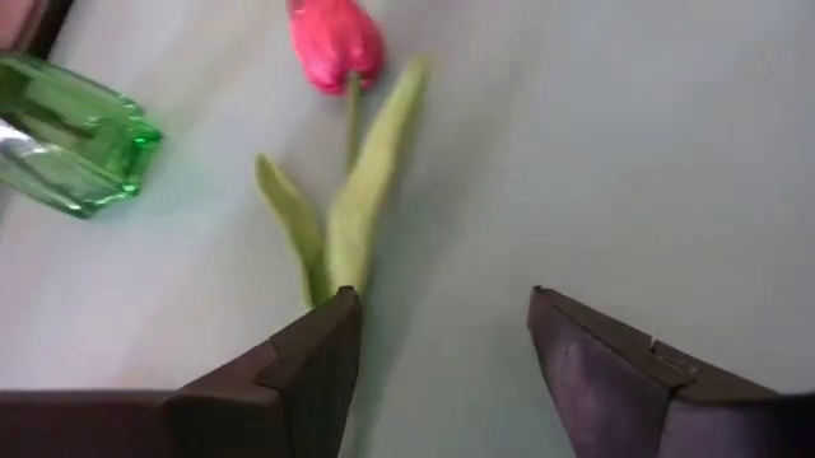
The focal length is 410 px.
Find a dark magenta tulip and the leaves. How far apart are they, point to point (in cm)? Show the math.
Dark magenta tulip: pixel (338, 45), depth ≈ 15.2 cm
Leaves: pixel (350, 205), depth ≈ 14.1 cm
Offset across the image ≈ 6.1 cm
Depth offset = 15.2 − 14.1 = 1.1 cm
Straight-line distance = √(offset across the image² + depth offset²) = √(6.1² + 1.1²) = 6.2 cm
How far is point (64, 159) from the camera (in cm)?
17.6
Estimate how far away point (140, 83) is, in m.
0.221
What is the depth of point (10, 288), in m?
0.202
